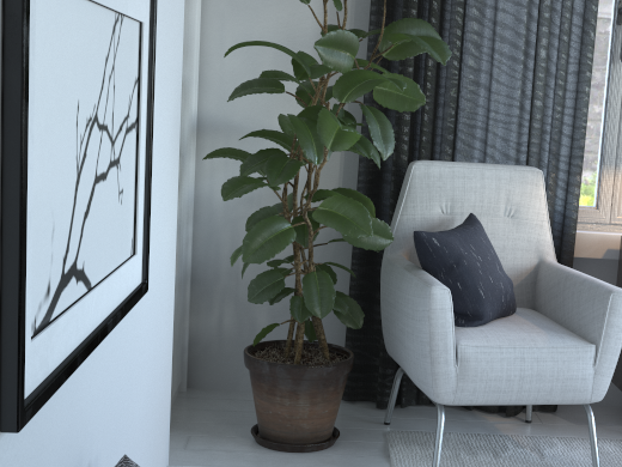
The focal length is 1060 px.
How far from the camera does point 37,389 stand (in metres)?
1.15

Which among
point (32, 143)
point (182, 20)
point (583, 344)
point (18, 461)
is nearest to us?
point (32, 143)

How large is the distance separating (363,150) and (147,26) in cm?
120

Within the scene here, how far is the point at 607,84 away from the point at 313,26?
984 mm

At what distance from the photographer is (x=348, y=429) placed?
3.22 m

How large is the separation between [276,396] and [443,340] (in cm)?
53

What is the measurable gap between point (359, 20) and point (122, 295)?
2.02 metres

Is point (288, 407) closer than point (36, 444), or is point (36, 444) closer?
point (36, 444)

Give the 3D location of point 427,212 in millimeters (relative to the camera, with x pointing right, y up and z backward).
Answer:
(353, 63, -3191)

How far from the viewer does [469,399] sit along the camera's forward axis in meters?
2.75

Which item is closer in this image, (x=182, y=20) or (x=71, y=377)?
(x=71, y=377)

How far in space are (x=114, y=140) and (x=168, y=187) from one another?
27.0 inches

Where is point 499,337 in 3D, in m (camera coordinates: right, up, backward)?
(0.50, -0.28, -2.79)

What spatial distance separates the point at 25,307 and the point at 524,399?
194 centimetres

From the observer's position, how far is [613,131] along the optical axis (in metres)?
3.47

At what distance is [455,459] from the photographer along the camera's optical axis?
9.71ft

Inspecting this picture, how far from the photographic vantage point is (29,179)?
1081 millimetres

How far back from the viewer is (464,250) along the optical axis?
9.57 ft

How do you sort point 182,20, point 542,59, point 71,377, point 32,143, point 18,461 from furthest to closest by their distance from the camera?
1. point 542,59
2. point 182,20
3. point 71,377
4. point 18,461
5. point 32,143

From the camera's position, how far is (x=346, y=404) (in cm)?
349

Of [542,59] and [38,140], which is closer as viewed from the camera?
[38,140]

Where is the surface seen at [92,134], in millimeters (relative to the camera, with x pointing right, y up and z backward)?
(-271, 123, -1365)

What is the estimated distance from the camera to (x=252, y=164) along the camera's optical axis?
2.96 m
